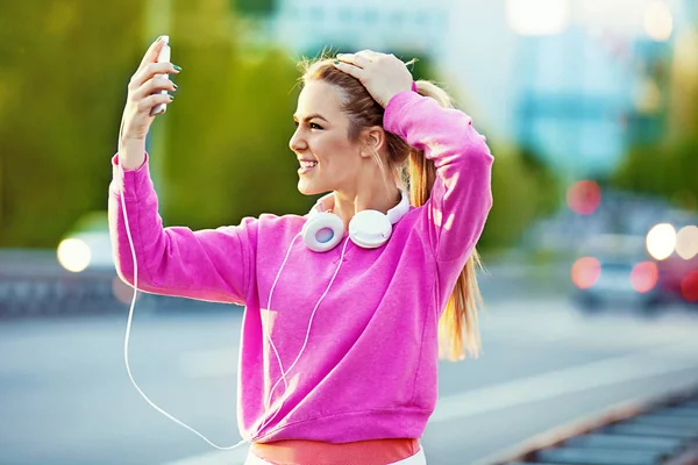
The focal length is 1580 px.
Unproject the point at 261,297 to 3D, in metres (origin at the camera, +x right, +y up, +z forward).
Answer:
(-0.18, -0.13, 3.19)

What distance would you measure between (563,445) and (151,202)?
4.99m

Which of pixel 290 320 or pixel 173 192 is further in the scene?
pixel 173 192

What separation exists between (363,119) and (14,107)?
35.9 metres

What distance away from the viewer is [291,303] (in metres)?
3.12

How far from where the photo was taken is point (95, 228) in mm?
27172

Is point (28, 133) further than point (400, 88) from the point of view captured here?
Yes

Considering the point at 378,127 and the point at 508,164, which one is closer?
the point at 378,127

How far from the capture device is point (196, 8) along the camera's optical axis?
4659 cm

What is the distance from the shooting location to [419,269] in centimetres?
318

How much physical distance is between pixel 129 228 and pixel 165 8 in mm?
31636

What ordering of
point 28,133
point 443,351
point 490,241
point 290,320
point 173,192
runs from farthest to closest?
1. point 490,241
2. point 173,192
3. point 28,133
4. point 443,351
5. point 290,320

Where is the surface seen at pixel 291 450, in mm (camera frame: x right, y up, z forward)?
(-112, -425, 3086)

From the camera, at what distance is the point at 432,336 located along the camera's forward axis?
3.18m

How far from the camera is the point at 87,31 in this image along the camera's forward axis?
38.2 meters

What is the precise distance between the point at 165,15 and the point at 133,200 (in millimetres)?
32511

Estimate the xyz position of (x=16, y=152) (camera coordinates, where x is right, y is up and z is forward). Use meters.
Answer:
(-8.10, 1.94, 38.62)

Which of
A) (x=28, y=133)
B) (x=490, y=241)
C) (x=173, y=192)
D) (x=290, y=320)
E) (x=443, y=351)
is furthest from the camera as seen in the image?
(x=490, y=241)

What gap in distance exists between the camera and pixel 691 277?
2814cm

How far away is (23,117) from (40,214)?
3.04 meters

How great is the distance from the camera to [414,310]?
3127 millimetres

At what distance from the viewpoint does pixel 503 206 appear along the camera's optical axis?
67.0 metres

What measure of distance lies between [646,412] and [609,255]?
60.0 feet
